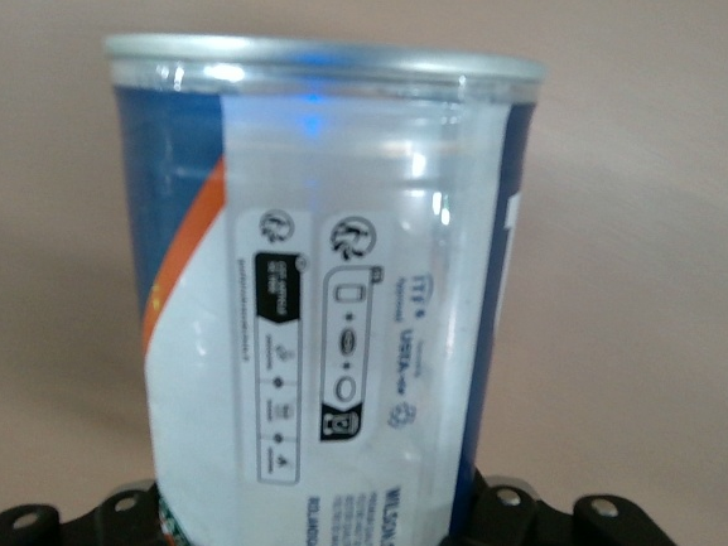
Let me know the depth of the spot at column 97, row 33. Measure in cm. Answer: The depth of the spot at column 97, row 33 is 22.8 cm.
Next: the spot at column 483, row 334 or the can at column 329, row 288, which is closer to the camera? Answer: Of the spot at column 483, row 334 and the can at column 329, row 288, nearest the camera position is the can at column 329, row 288.
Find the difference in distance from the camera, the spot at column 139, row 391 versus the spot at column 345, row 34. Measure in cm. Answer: The distance from the camera to the spot at column 139, row 391 minus the distance to the spot at column 345, row 34 comes out to 7.5 cm.
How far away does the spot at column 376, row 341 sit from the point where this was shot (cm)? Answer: The estimated depth of the spot at column 376, row 341 from the camera is 7.8 cm.
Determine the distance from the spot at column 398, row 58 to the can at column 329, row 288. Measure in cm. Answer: Between the spot at column 398, row 58 and the can at column 329, row 288, the distance is 15.1 cm.
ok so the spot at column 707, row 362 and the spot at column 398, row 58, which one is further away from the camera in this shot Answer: Comparing the spot at column 398, row 58 and the spot at column 707, row 362, the more distant object is the spot at column 707, row 362.
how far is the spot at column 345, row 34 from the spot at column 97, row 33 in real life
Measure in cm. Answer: Measured point to point, the spot at column 97, row 33 and the spot at column 345, row 34 are 12.1 cm apart.
